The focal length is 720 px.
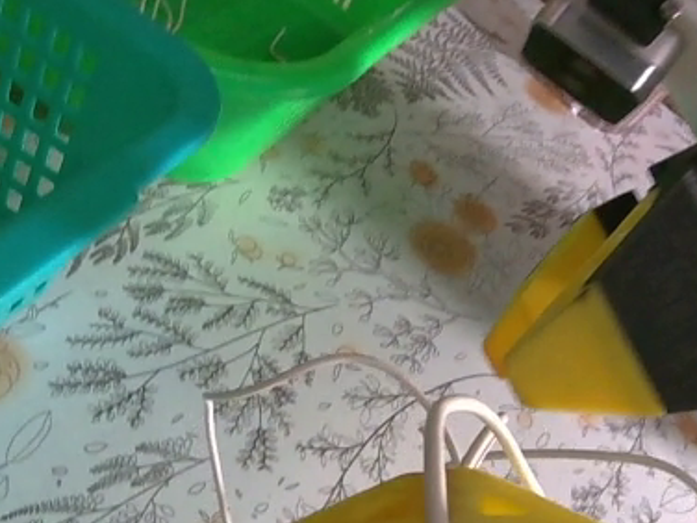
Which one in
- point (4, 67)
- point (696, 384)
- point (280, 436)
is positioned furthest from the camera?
point (280, 436)

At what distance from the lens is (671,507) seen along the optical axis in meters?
0.330

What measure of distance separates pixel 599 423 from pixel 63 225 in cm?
26.8

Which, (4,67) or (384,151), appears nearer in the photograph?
(4,67)

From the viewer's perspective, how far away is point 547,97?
537 millimetres

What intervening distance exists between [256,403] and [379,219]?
0.430 ft

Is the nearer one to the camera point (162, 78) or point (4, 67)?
point (162, 78)

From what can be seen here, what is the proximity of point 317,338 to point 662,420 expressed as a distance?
19.0cm

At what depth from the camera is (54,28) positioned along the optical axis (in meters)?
0.244

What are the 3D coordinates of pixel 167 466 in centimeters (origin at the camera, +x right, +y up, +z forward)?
(-6.2, -7.2, 26.2)

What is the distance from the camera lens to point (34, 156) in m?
0.269

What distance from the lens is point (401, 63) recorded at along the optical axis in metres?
0.488

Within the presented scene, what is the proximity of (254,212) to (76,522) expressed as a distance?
0.160 metres

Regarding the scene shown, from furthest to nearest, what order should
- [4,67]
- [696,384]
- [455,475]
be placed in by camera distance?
[4,67], [696,384], [455,475]

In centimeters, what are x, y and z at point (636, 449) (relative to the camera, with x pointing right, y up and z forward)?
(14.2, -9.3, 34.5)

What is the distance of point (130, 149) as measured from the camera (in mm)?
203

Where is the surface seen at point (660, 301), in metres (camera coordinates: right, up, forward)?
(0.072, -0.009, 0.161)

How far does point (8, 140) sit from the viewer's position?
0.271 meters

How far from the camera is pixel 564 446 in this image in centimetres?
33.0

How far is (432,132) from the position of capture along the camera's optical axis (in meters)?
0.450

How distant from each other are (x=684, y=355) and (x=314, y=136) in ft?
0.914

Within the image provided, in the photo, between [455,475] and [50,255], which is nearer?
[455,475]
